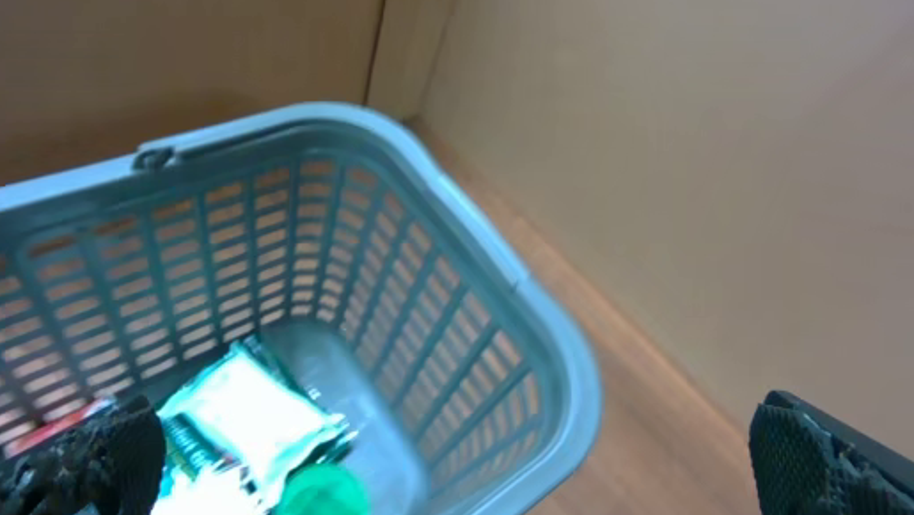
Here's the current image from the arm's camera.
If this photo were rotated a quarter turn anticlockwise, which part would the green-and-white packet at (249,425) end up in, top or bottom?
bottom

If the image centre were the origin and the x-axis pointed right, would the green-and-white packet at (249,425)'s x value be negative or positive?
negative

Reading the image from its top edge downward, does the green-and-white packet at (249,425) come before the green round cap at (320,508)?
yes

